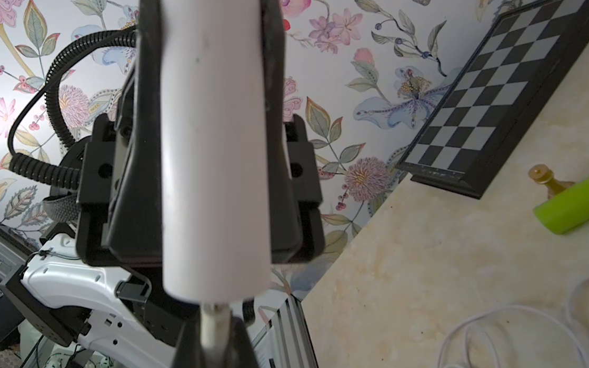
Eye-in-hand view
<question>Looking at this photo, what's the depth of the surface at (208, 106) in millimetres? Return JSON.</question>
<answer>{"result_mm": 64}</answer>
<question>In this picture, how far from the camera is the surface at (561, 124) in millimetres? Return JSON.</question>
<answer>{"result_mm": 519}</answer>
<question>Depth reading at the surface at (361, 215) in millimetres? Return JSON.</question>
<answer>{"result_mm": 813}</answer>
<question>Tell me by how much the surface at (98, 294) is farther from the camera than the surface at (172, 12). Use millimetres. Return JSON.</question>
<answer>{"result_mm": 224}</answer>
